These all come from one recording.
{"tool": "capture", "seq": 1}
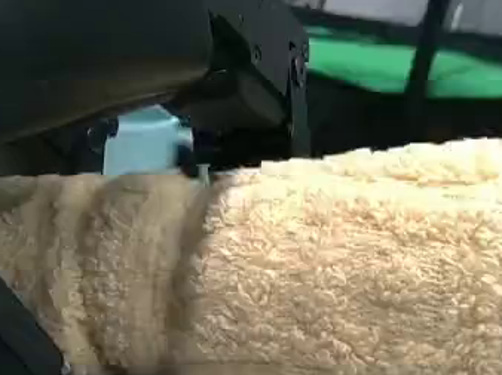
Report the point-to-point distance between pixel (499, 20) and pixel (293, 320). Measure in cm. 195.0
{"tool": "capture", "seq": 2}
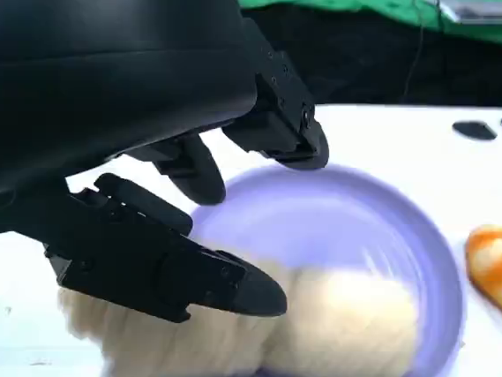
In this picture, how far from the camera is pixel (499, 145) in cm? 42.8
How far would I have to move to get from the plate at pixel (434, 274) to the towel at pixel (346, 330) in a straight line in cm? 11.4
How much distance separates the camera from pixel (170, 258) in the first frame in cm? 9.6
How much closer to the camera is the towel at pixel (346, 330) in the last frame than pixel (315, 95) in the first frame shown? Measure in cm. 54.0
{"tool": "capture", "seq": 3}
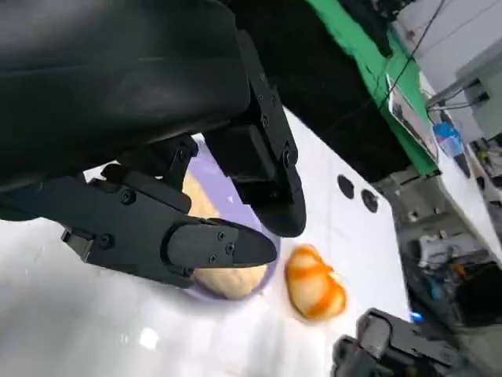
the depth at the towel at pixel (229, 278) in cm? 29.6
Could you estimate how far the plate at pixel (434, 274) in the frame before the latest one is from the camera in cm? 24.2
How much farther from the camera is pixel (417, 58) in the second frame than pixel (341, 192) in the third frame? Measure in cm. 10.2
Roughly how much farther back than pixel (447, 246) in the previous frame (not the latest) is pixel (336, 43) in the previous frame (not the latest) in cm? 46.9
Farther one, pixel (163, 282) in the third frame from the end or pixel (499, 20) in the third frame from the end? pixel (499, 20) in the third frame from the end
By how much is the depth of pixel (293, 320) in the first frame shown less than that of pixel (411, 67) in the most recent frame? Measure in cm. 123.2
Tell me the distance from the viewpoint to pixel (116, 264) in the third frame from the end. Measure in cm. 9.5
